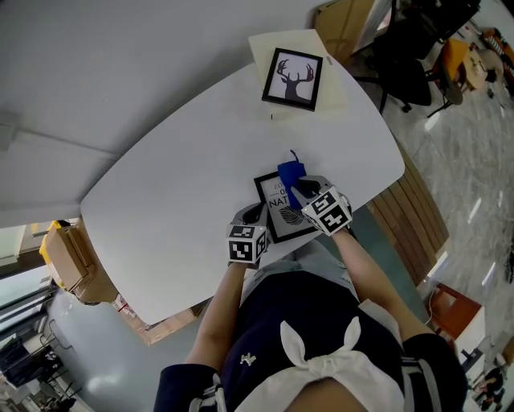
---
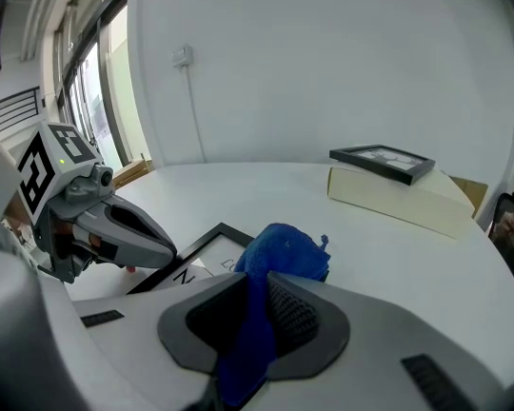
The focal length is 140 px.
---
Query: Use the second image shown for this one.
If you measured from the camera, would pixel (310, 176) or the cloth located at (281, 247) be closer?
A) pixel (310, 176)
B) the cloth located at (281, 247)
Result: B
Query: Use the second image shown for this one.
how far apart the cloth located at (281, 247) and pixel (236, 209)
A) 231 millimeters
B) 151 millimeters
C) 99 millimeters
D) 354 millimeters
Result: B
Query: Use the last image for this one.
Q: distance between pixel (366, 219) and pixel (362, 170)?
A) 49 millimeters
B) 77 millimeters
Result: B
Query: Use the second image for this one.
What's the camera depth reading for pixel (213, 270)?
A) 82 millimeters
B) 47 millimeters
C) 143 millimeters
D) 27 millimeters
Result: C
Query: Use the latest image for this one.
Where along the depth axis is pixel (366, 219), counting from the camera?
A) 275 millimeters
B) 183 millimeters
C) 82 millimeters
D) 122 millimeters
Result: B
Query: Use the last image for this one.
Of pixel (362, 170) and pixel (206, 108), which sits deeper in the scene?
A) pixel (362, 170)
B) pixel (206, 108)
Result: B
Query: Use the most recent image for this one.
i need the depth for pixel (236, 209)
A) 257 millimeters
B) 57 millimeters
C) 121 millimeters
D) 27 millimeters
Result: A
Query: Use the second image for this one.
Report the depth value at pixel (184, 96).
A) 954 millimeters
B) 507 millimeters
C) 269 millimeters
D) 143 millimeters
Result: B
